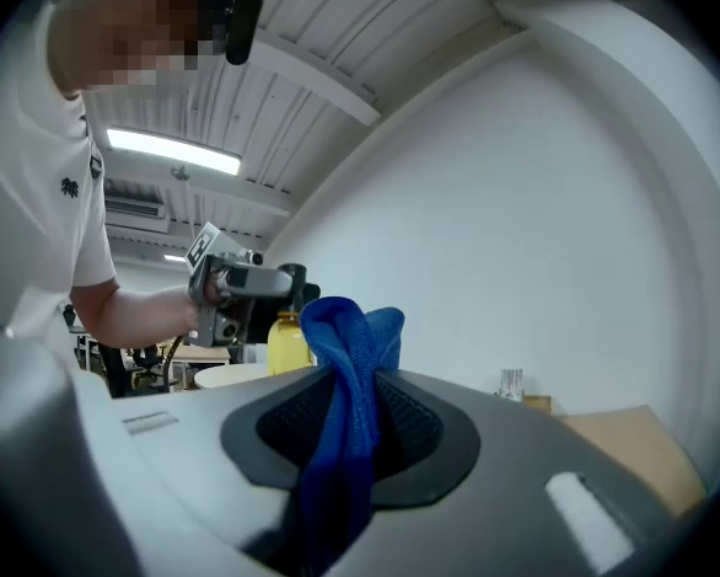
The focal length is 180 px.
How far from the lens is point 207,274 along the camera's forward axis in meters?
0.175

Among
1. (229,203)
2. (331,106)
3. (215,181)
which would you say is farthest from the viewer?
(229,203)

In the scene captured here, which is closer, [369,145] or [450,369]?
[450,369]

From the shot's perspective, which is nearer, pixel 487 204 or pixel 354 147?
pixel 487 204

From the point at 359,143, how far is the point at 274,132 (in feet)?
3.045

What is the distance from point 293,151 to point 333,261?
1368mm

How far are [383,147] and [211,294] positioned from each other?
5.165 feet

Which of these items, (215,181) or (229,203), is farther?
(229,203)

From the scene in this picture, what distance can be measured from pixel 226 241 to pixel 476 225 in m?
0.925

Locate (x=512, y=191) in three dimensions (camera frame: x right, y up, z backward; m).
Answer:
(0.672, 0.410, -0.614)

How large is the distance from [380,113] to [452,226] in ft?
3.772

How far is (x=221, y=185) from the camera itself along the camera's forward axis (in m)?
1.757

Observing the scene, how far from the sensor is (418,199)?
3.270 ft

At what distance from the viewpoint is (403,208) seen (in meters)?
1.074

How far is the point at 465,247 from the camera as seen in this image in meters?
0.790

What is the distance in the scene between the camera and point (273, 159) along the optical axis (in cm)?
173.1

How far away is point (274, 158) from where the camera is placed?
67.56 inches

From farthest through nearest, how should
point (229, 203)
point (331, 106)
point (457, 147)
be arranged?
point (229, 203)
point (331, 106)
point (457, 147)

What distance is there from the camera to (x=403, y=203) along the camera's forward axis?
107.6cm

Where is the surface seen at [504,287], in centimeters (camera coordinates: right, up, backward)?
(59.1, -0.3, -65.4)

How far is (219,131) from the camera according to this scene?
1.213m

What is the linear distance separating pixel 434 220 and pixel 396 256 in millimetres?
305

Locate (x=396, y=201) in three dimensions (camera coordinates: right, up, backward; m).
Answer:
(0.240, 0.566, -1.122)
